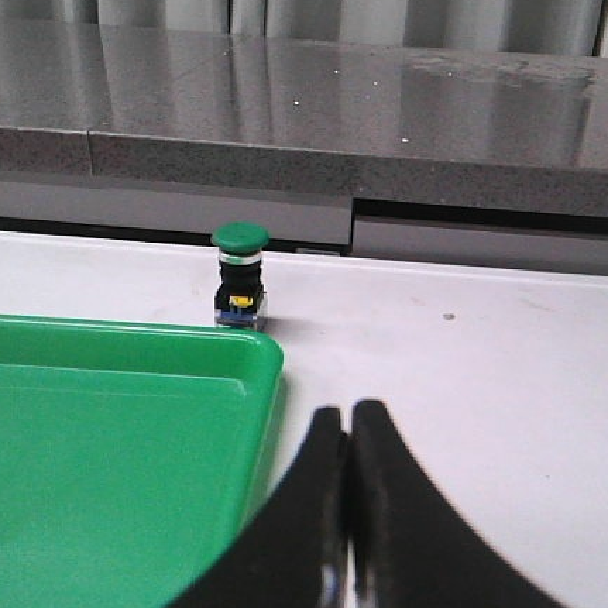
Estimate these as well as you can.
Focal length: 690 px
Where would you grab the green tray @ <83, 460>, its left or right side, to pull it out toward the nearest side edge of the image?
Left.
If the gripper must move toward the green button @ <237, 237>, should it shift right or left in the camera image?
Left.
